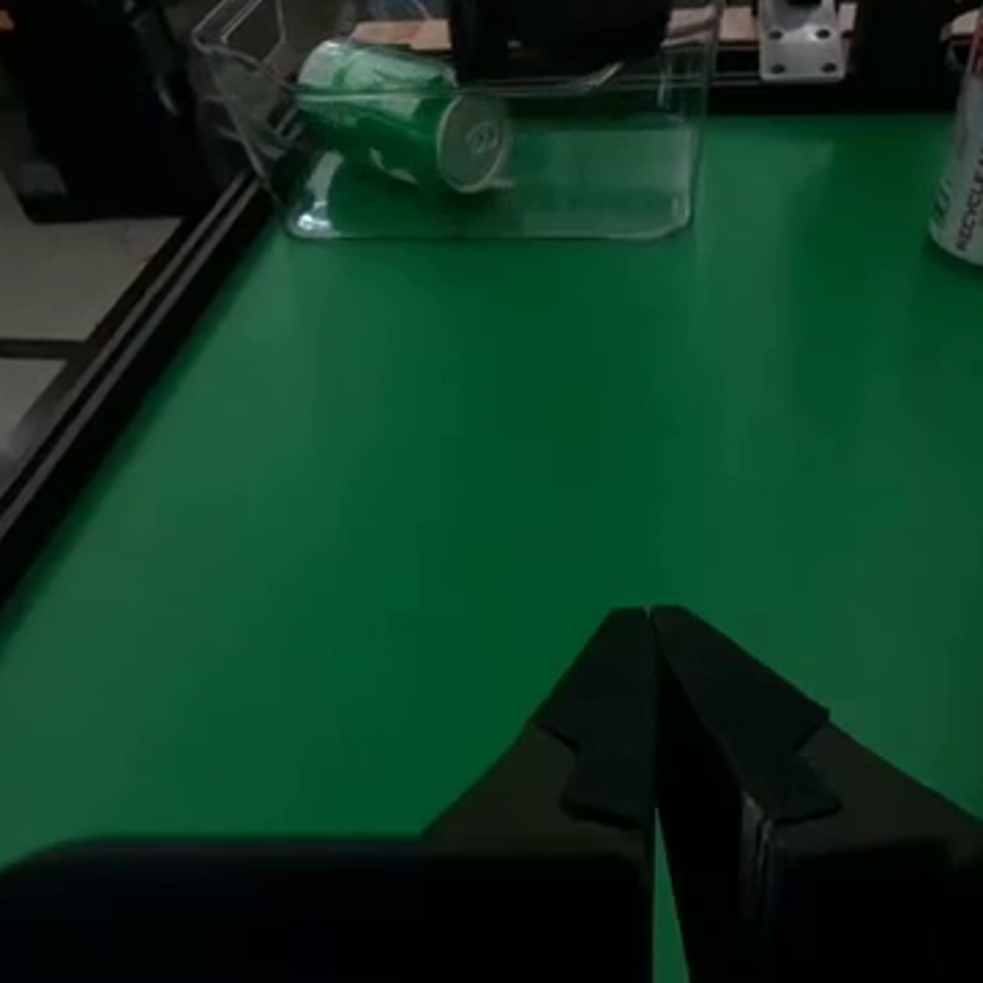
The longest visible dimension of the green can at (x=383, y=105) is 12.0 cm.
The real-world width of the green can at (x=383, y=105) is close to 6.3 cm.
In camera coordinates, the green can at (x=383, y=105) has a depth of 45.7 cm.
